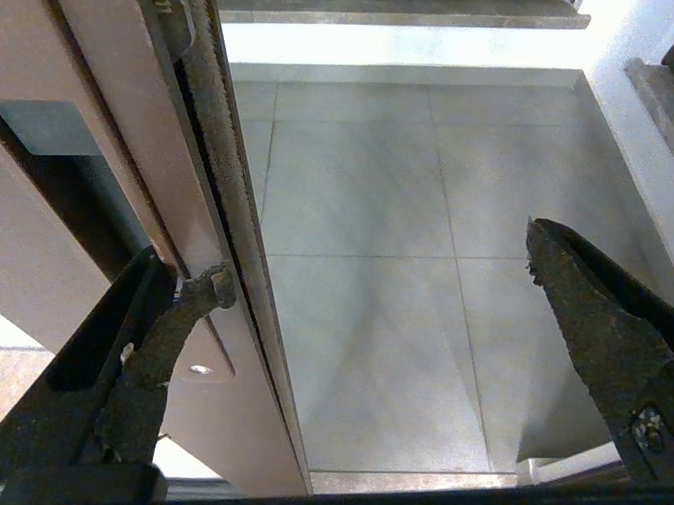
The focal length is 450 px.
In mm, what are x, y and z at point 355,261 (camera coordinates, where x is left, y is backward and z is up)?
(-50, -1296, -25)

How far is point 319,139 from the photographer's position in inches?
59.83

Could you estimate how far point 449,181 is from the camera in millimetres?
1402

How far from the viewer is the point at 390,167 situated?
1.468m

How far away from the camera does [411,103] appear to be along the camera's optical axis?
5.272 ft

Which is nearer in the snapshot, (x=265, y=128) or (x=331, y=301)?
(x=331, y=301)

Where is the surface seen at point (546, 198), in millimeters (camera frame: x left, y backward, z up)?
(-609, -1326, 159)

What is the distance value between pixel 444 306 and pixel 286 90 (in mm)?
962

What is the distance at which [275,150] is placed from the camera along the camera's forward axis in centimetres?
149.7

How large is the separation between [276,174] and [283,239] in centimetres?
24.4

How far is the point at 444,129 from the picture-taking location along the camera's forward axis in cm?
153.6

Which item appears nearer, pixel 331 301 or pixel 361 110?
pixel 331 301

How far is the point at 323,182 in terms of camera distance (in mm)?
1451

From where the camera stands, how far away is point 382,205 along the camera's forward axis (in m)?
1.390

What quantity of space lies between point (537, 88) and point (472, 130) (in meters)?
0.277

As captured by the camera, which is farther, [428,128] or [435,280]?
[428,128]

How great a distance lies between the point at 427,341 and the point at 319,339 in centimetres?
26.7

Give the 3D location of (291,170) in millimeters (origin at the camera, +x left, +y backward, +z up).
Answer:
(152, -1455, 264)

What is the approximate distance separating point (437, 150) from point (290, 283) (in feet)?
2.190

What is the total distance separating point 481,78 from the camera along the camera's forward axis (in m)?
1.584

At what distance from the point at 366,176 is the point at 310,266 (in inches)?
14.48
